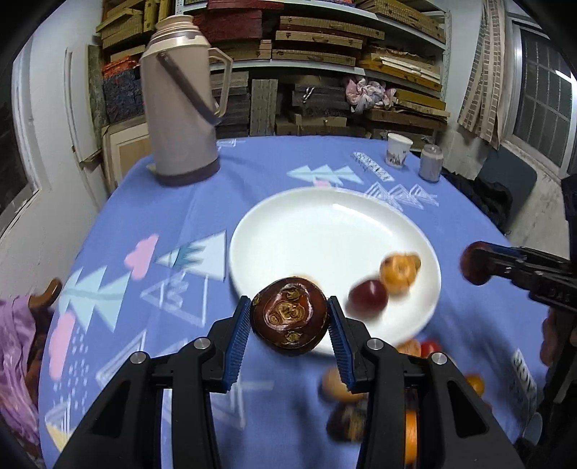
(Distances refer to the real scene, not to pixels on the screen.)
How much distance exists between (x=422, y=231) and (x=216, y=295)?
1.117 feet

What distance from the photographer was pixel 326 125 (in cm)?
129.5

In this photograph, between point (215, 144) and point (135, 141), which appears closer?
point (215, 144)

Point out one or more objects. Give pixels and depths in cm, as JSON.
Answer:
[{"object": "dark mangosteen", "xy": [289, 319], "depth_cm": 10.3}, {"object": "shiny white glazed plate", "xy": [325, 230], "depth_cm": 31.6}]

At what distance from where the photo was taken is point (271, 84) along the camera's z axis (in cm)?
110.4

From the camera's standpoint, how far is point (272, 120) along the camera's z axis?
128.3cm

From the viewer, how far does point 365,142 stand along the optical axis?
0.67 m

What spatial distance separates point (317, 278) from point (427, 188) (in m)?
0.41

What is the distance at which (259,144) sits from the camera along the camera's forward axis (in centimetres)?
58.4

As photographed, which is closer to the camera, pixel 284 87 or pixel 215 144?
pixel 215 144

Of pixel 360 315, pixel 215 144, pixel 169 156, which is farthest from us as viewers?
pixel 215 144

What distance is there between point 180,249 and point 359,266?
0.799 ft

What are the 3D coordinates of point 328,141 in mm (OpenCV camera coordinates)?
(124, -329, 640)

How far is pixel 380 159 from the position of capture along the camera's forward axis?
571 millimetres

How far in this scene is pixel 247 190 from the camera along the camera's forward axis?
40.3cm

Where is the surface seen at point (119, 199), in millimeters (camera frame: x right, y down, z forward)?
(-376, -103, 376)

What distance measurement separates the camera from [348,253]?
0.938 feet

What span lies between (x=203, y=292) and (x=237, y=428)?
15.3cm
